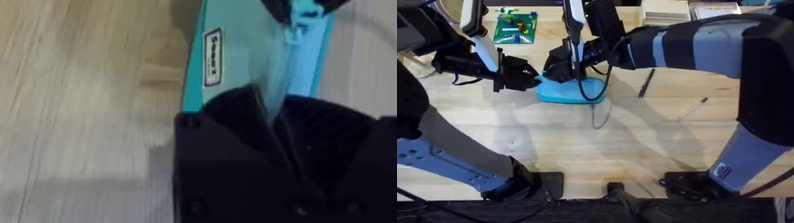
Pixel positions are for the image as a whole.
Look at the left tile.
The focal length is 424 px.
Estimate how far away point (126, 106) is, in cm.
27.3
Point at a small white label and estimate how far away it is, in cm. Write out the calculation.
Location: (214, 59)
Edge pixels: (212, 29), (212, 85)
Size in pixels = 85 - 29 = 56 px
True size ≈ 2.9 cm
Distance from the camera = focal length * true size / size in pixels = 424 * 2.9 / 56 = 22.0 cm
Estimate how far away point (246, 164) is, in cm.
13.7
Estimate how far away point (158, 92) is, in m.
0.277
